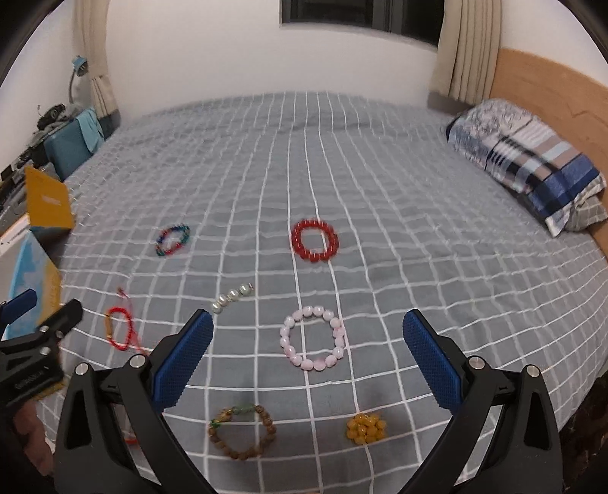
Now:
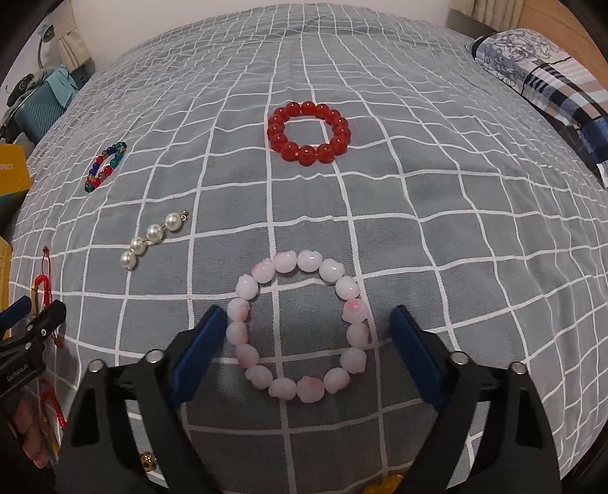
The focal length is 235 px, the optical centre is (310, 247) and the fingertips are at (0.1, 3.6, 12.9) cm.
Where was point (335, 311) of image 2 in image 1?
[330, 334]
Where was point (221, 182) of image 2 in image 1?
[268, 270]
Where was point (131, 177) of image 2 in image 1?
[205, 257]
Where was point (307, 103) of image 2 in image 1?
[313, 220]
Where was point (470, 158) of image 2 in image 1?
[411, 251]
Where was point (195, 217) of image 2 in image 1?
[257, 288]
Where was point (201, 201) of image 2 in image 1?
[259, 280]
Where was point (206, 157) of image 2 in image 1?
[257, 254]
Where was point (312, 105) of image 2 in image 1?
[316, 222]
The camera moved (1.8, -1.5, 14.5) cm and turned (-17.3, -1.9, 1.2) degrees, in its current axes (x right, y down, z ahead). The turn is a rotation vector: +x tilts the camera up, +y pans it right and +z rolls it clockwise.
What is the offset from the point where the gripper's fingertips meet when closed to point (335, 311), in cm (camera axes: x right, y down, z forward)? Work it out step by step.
Match in image 1: (330, 334)
Lens distortion: too large to triangulate
Depth ≈ 11.1 cm
Right of the camera = (x - centre x) · depth / focal length = (335 - 310) · 11.1 / 235 = 1.2 cm
Down from the camera = (y - centre y) · depth / focal length = (311 - 247) · 11.1 / 235 = 3.0 cm
Offset = (right, down, depth) - fingertips = (1.2, 3.0, 11.1) - (0.1, 3.6, 12.9) = (1.1, -0.6, -1.8) cm
Between the fingers? yes
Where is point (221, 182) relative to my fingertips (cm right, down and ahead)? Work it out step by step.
Match in image 1: (268, 270)
Lens distortion: too large to triangulate
Depth ≈ 14.8 cm
Right of the camera ≈ -6.1 cm
Down from the camera ≈ -4.4 cm
Offset = (right, down, depth) - fingertips = (-6.1, -4.4, 14.8) - (0.1, 3.6, 12.9) = (-6.2, -8.0, 1.9) cm
Between the fingers? no
